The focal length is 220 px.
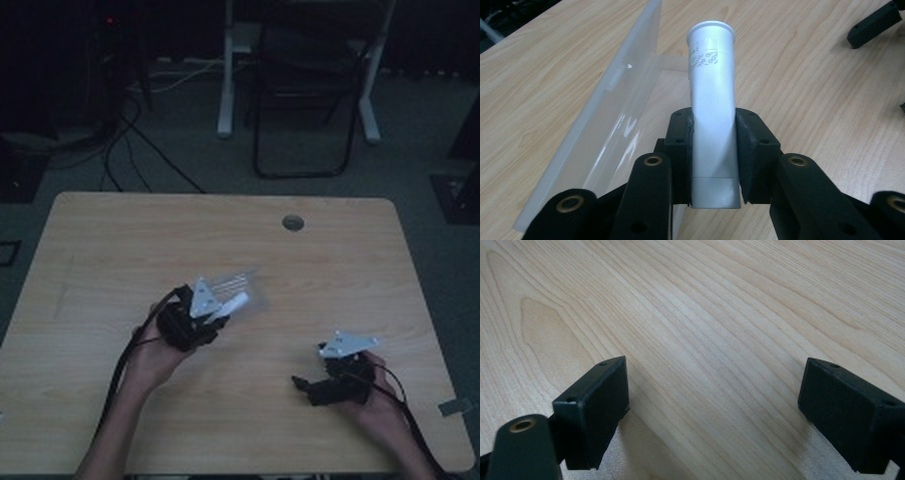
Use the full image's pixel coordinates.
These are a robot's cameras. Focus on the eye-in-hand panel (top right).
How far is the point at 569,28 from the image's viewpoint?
0.998ft

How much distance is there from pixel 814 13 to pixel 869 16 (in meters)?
0.064

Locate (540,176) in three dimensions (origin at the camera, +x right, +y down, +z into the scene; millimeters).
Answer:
(-138, 51, 195)

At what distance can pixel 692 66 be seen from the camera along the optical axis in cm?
10.8

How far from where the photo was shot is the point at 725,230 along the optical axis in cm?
15.3

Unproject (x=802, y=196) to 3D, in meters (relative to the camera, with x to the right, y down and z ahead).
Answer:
(0.029, 0.020, 0.057)

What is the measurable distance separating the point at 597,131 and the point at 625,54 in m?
0.053

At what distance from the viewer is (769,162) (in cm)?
7.5

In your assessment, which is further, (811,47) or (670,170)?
(811,47)

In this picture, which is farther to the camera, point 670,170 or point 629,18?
point 629,18

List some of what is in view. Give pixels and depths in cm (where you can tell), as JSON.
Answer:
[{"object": "tube", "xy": [712, 105], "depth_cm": 9.6}, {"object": "clear plastic case", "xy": [615, 124]}]

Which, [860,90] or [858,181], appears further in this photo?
[860,90]

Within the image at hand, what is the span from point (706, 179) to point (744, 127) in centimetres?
2.6

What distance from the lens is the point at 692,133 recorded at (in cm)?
9.6

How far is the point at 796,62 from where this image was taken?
218mm

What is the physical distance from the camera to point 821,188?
0.195 feet

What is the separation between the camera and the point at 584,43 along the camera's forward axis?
0.282m

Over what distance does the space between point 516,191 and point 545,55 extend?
17.7 cm
